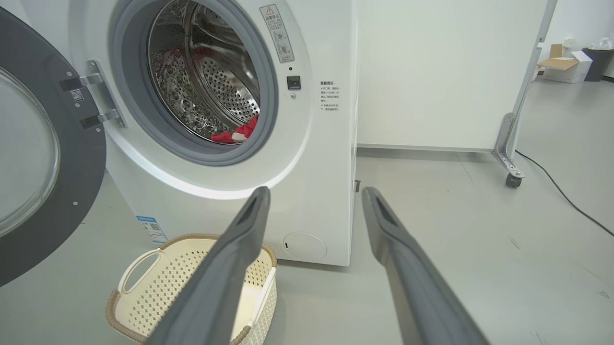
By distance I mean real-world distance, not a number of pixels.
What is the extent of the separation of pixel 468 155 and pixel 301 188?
37.84 inches

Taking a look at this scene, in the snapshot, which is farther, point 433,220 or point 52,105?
point 433,220

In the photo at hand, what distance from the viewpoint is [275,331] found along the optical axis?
1.629ft

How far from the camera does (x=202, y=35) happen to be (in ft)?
2.23

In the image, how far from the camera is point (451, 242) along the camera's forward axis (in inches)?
26.08

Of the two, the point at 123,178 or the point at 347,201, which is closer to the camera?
the point at 347,201

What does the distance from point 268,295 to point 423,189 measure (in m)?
0.71

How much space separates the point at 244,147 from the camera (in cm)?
45.2

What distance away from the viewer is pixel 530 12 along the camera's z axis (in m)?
0.65

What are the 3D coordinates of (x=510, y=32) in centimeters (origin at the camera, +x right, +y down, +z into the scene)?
(62.5, -48.2, 69.1)

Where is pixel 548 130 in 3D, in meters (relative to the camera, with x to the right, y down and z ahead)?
(1.324, -0.327, 1.238)

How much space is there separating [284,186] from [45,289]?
73.7 centimetres

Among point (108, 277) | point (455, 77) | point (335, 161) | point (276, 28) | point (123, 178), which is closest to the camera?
point (276, 28)

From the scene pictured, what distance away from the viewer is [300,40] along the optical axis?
332 millimetres

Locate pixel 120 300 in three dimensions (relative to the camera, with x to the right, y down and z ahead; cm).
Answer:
(-32.9, 19.6, 40.7)

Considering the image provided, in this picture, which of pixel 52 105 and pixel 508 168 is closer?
pixel 52 105

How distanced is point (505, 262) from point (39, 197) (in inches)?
38.89

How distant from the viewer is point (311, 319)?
0.51 m

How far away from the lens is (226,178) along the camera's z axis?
20.08 inches

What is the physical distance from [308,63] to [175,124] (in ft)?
1.16

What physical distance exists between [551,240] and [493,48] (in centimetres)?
60.9

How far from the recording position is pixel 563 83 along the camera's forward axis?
6.683 ft

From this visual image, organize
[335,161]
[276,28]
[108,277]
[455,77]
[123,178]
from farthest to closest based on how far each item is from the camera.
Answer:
[455,77] → [108,277] → [123,178] → [335,161] → [276,28]
